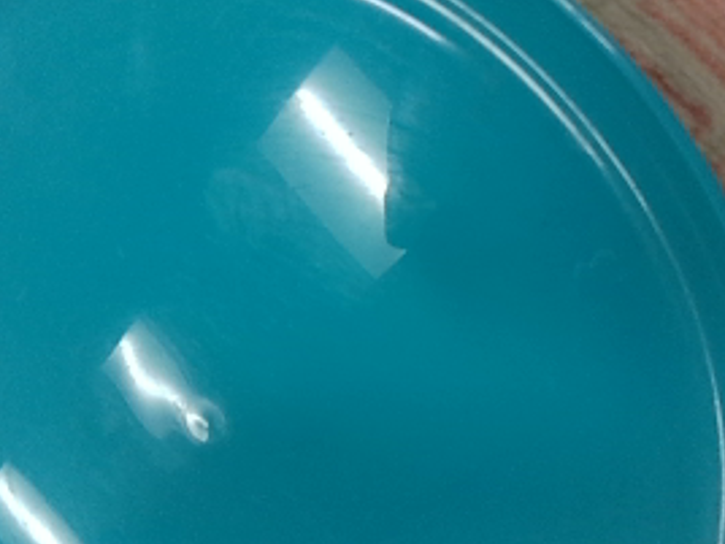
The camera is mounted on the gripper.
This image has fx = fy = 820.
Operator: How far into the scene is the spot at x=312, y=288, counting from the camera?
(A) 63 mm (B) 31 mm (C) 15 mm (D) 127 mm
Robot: D
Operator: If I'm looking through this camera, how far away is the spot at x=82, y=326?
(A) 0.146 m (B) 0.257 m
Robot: A
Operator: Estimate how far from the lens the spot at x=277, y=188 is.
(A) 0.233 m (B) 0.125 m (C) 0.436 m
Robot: B
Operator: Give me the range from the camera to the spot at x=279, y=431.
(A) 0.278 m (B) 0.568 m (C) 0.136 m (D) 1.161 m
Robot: C
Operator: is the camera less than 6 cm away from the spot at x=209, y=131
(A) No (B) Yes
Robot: A
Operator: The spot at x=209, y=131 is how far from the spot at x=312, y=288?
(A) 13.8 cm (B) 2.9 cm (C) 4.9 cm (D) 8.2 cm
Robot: B
